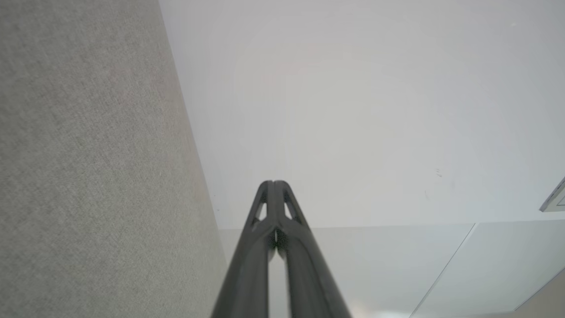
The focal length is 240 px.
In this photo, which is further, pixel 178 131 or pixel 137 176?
pixel 178 131

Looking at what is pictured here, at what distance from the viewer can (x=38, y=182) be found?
0.14m

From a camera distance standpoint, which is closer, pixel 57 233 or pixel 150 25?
pixel 57 233

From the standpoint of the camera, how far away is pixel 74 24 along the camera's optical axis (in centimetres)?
16.1

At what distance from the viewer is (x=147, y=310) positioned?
247mm

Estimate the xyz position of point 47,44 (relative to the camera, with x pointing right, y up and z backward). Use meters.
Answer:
(-0.149, 0.072, -0.138)

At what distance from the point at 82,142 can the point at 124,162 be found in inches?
1.94

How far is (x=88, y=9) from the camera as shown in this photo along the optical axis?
0.17 metres

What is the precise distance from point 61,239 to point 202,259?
0.32 meters

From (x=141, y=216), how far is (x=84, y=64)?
146 mm

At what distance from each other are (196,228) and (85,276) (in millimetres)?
247

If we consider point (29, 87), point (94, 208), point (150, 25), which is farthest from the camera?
point (150, 25)

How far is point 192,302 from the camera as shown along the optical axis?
1.217 feet

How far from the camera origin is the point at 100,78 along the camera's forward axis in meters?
0.19

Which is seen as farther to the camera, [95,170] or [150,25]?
[150,25]

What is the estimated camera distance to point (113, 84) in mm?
202

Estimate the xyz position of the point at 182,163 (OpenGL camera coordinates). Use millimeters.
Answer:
(-151, -7, -361)

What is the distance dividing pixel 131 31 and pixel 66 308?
245 mm

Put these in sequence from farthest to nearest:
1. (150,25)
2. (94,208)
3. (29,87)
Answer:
1. (150,25)
2. (94,208)
3. (29,87)

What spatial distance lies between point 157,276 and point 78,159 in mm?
170

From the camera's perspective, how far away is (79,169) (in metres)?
0.17

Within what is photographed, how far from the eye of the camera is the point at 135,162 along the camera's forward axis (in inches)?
9.06

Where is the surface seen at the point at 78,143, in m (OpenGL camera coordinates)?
(-0.146, 0.011, -0.164)
